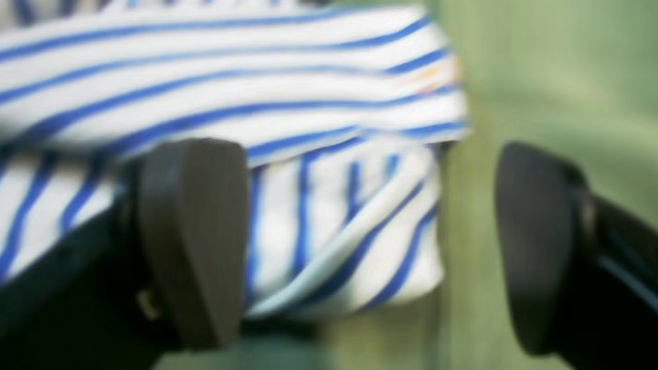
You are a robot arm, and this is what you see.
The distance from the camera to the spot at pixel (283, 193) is 18.1 cm.
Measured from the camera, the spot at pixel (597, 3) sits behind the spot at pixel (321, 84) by 3.9 cm.
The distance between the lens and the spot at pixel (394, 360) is 18.4 cm.
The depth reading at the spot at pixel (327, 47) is 21.6 cm.
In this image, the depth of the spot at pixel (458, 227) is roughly 20.3 cm.
